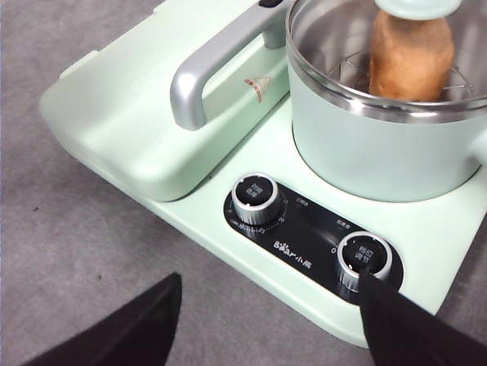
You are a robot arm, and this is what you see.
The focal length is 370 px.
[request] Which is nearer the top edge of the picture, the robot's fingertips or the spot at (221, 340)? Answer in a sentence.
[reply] The robot's fingertips are closer to the top edge than the spot at (221, 340).
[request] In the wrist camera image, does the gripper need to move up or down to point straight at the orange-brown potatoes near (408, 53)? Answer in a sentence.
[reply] For the jaws to point directly at the orange-brown potatoes near (408, 53), the camera frame direction is up.
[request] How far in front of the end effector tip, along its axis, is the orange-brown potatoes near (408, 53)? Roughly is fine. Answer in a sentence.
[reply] Depth-wise, along the approach, the orange-brown potatoes near (408, 53) lie in front of the fingers by 15 cm.
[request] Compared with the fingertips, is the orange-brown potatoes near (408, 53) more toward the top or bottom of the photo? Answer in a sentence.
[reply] The orange-brown potatoes near (408, 53) is closer to the top edge than the fingertips.
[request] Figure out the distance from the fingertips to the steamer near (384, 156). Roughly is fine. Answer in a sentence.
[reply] Distance from the claw tips to the steamer near (384, 156) is estimated at 14 cm.
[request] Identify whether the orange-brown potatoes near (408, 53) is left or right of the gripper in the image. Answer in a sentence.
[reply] To bring the tool in line with the orange-brown potatoes near (408, 53), nudge it right.
